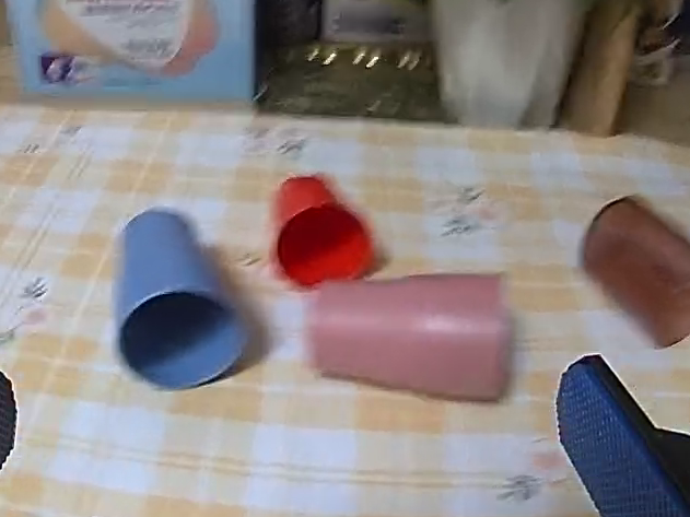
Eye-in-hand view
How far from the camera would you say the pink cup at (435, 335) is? 13.3 inches or so.
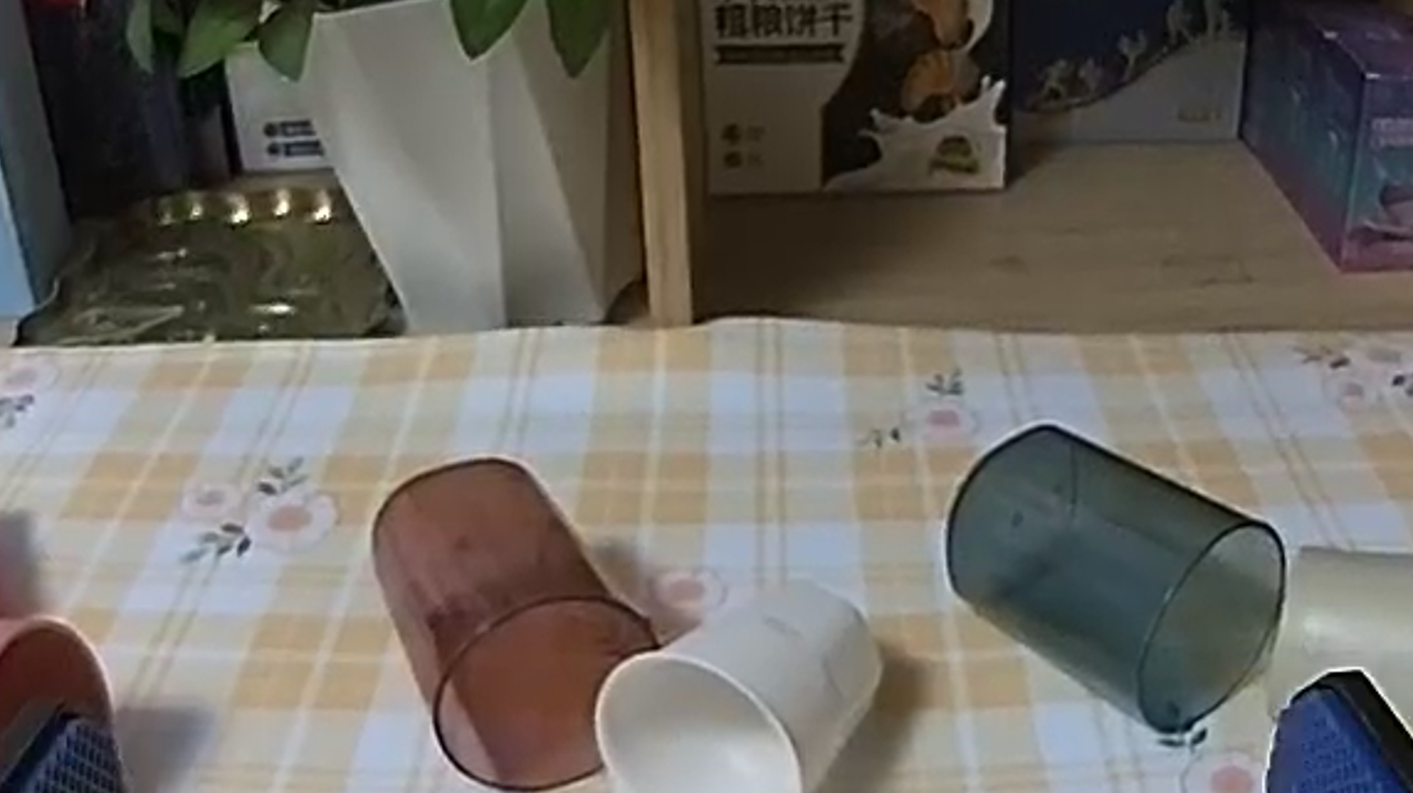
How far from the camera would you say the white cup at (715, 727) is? 16.7 inches or so.
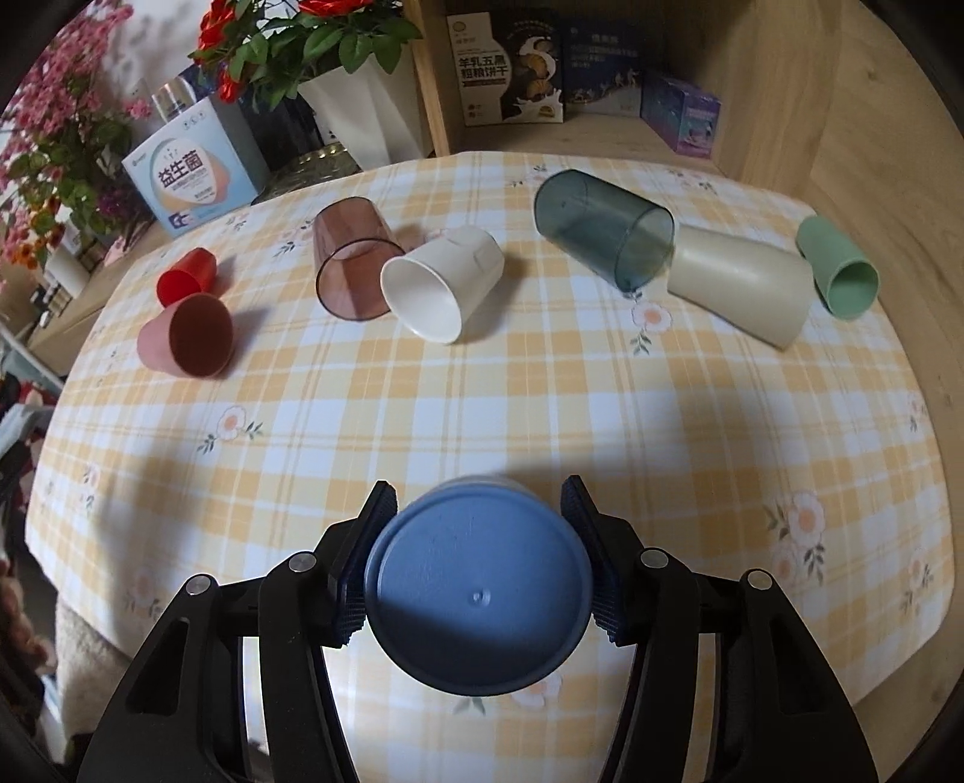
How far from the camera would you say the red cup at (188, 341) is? 9.5 inches or so.
